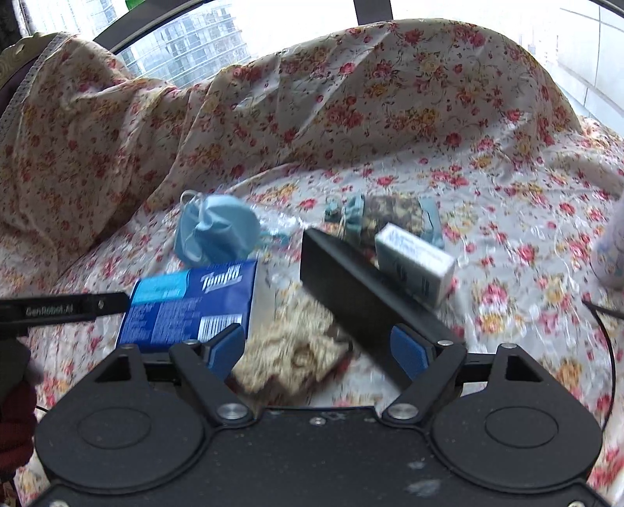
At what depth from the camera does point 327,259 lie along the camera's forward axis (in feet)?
0.804

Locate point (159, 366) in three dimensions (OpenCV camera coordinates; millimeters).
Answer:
(-52, 35, 79)

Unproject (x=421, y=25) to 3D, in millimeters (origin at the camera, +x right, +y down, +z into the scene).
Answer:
(149, -344, 309)

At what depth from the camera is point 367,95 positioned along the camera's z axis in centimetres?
37.0

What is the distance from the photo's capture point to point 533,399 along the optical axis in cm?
5.0

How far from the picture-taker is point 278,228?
371mm

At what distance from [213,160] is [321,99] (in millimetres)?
216

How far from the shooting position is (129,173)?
0.469m

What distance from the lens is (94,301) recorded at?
0.141 m

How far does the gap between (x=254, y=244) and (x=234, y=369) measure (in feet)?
0.479

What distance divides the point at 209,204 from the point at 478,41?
1.474 feet

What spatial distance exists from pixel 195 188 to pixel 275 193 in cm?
17.2

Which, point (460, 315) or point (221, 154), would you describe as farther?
point (221, 154)

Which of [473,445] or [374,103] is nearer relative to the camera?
[473,445]

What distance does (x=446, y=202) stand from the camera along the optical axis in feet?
1.111

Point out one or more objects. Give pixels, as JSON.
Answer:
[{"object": "window", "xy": [187, 43]}]

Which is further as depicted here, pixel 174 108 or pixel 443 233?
pixel 174 108

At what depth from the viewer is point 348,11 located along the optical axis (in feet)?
1.565
